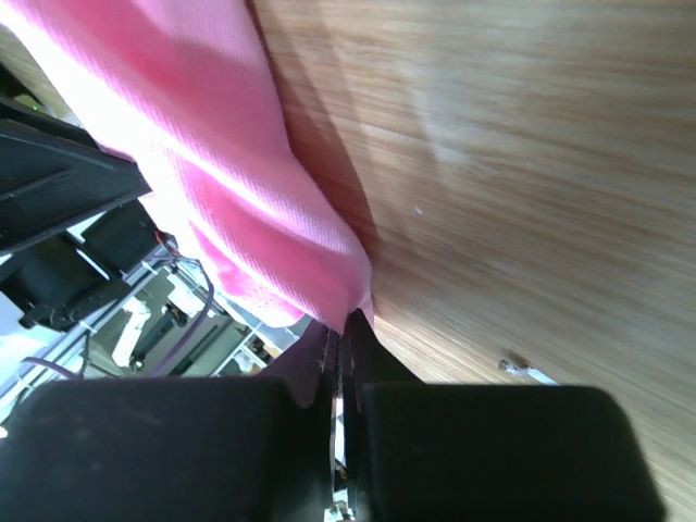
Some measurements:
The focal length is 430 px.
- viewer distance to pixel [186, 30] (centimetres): 8.3
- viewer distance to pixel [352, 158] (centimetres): 9.3
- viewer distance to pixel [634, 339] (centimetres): 7.4
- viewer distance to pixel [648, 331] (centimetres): 7.0
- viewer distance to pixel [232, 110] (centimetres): 9.5
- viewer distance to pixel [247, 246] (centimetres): 11.5
